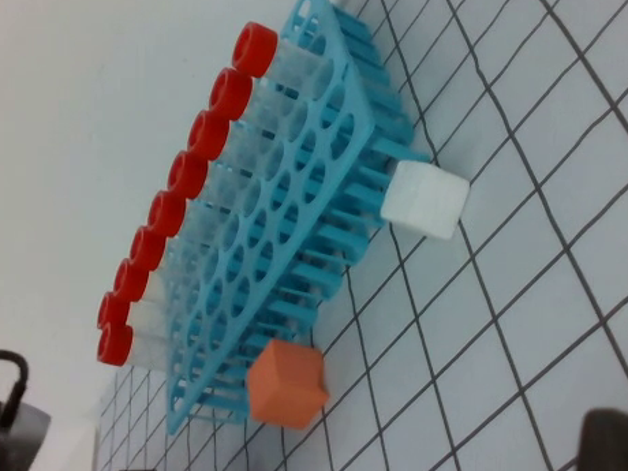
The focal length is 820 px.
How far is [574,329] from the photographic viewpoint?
0.31 m

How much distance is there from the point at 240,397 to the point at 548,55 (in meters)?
0.29

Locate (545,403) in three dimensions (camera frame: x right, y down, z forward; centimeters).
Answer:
(8.6, 6.3, 31.0)

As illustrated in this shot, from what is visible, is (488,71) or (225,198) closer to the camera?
(488,71)

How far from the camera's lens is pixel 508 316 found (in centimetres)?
34.0

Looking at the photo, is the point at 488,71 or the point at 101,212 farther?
the point at 101,212

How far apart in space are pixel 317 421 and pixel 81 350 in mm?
486

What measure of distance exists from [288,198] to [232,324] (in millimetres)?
85

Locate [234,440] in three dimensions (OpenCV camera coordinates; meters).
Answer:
(-0.053, 0.135, 0.543)

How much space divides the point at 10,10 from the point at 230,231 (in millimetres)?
226

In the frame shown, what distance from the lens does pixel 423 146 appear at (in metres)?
0.43

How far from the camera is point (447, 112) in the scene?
0.42 m

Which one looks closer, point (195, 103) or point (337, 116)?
point (337, 116)

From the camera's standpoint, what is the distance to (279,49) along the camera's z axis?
1.462 ft

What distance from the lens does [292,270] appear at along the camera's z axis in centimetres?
46.9

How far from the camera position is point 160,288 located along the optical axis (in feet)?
1.81

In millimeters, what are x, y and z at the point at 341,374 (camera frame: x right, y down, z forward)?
(15, 76, 446)

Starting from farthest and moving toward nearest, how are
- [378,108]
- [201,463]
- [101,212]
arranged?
[101,212], [201,463], [378,108]

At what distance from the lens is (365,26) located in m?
0.53

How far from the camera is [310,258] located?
47.7cm

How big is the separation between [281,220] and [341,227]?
38 millimetres

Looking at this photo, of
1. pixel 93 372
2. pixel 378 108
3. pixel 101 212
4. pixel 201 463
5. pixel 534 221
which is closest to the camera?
pixel 534 221

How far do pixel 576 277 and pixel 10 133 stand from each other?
496mm
